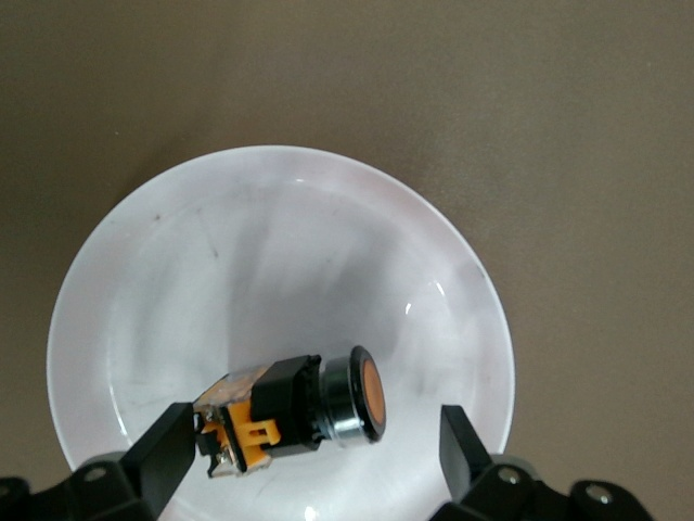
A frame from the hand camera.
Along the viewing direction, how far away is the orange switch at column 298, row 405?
Maybe 0.150 metres.

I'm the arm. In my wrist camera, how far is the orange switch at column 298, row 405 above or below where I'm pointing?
Jog 0.010 metres up.

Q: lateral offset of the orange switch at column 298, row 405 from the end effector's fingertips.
Looks like 0.008 metres to the left.

